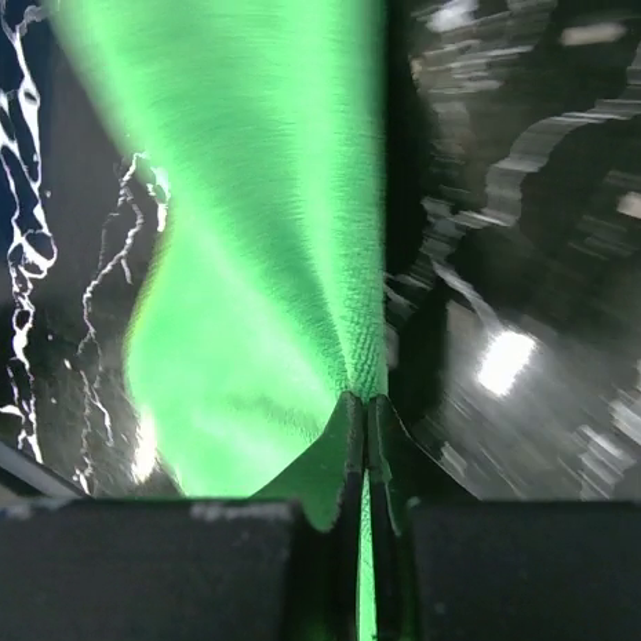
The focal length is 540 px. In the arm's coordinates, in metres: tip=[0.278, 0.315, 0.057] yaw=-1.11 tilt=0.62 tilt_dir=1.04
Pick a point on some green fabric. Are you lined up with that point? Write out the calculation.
Green fabric: pixel (248, 97)
Spot straight below the gripper: (416, 346)
Offset right in the picture: about -0.046 m
Offset up in the picture: about 0.082 m
Picture right, in the arm's axes = (cos(yaw), sin(yaw)) = (cos(-1.11), sin(-1.11)) = (0.445, -0.896)
Picture up, in the arm's axes = (-sin(yaw), cos(yaw)) = (0.896, 0.445)
Move = offset right * picture right + offset up * picture up = -0.046 * (0.445, -0.896) + 0.082 * (0.896, 0.445) = (0.053, 0.078) m
New position = tip + move = (0.278, 0.315) + (0.053, 0.078) = (0.331, 0.393) m
Length of the move = sqrt(0.053^2 + 0.078^2) = 0.094 m
Lined up (within 0.02 m)? 0.094 >= 0.02, so no
